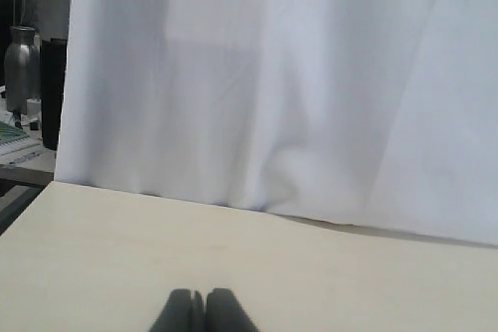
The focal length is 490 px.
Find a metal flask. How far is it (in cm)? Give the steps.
Pixel: (23, 54)
Opposite edges: (21, 26), (21, 112)
Apparent span = 112 - 26 = 86 px
Physical span ~ 15.2 cm
Distance from the camera = focal length * physical span / apparent span = 490 * 15.2 / 86 = 86.6 cm
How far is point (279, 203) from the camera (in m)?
0.659
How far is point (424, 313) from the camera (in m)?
0.499
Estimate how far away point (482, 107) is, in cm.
59.4
